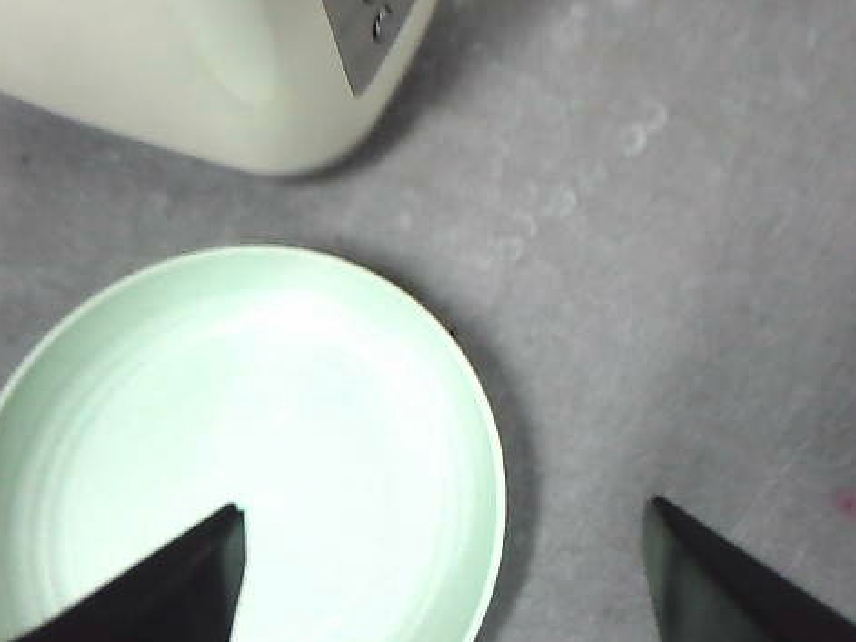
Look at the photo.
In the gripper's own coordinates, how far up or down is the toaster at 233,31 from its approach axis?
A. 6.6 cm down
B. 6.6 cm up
B
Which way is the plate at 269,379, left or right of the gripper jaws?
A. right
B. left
B
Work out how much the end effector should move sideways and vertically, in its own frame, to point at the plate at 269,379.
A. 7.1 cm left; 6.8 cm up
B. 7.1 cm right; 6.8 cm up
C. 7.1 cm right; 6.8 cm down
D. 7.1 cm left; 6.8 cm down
D
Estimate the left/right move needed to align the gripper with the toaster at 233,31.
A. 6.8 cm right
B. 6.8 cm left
B
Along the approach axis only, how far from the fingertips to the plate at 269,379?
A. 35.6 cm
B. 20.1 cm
B
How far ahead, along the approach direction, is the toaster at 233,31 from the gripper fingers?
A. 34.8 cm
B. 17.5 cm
B
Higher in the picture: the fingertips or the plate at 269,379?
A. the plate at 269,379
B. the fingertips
A
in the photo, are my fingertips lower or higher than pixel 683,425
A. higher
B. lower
B
